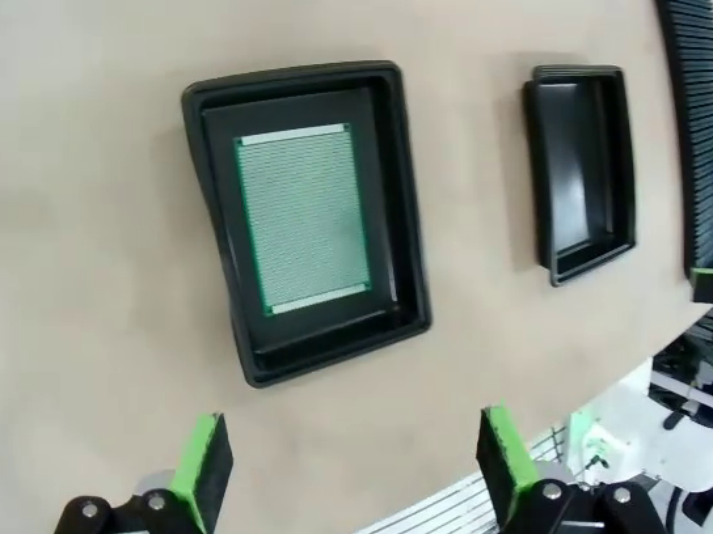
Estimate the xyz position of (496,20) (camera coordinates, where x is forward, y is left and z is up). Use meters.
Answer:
(0.349, -0.117, 0.208)

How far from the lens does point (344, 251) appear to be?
1.084 feet

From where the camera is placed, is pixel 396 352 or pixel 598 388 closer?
pixel 396 352

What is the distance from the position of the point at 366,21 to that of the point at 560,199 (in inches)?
9.51

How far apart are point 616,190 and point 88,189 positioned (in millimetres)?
468

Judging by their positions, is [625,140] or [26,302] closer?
[26,302]

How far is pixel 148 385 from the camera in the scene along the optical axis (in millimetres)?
290

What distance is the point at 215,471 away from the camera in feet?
0.400

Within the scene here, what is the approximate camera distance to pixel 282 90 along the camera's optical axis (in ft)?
0.905

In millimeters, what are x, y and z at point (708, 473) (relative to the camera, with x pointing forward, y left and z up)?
(540, -551, -321)

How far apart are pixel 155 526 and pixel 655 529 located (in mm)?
111

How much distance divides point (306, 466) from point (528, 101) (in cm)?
36.0

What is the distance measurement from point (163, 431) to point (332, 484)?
0.152 metres

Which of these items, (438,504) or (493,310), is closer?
(493,310)

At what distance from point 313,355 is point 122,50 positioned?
0.765ft

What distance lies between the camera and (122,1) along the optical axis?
23.3 centimetres

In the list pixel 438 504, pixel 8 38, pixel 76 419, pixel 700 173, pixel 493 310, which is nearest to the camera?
pixel 8 38

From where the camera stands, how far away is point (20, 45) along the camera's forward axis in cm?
21.1

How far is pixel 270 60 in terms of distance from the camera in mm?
283

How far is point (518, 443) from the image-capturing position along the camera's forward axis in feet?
0.385

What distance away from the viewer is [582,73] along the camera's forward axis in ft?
1.189

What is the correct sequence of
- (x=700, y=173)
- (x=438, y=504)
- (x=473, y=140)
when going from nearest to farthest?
(x=473, y=140), (x=700, y=173), (x=438, y=504)

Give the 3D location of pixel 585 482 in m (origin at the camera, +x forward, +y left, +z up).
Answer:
(0.766, -0.439, -0.411)
